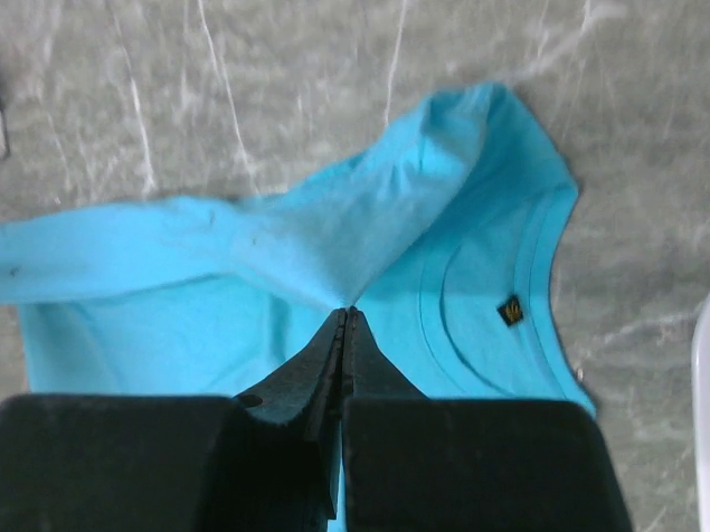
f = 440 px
**Question:** How far apart are the surface at (110, 382) and the surface at (536, 161) in real space, point to point? Measure in centimetres. Round it.
**Answer:** 49 cm.

**Question:** please estimate depth for the surface at (20, 351)
Measure in centimetres. Round it.
**Answer:** 56 cm.

**Question:** Find the distance between the surface at (341, 98) and the camera. Measure in centimetres. Round it.
**Answer:** 33 cm.

**Question:** Looking at this photo, what's the depth of the surface at (621, 122)? Measure in centimetres. Round it.
**Answer:** 26 cm.

**Question:** Would you say the surface at (110, 382) is behind the surface at (634, 495), depth-wise, from the camera's view? Reply YES or NO.
**Answer:** YES.

**Question:** How far from the camera would you say the surface at (536, 161) is? Measure in centimetres. Round it.
**Answer:** 28 cm.

**Question:** Depth reading at the surface at (636, 108)? Measure in centimetres. Round it.
**Answer:** 26 cm.

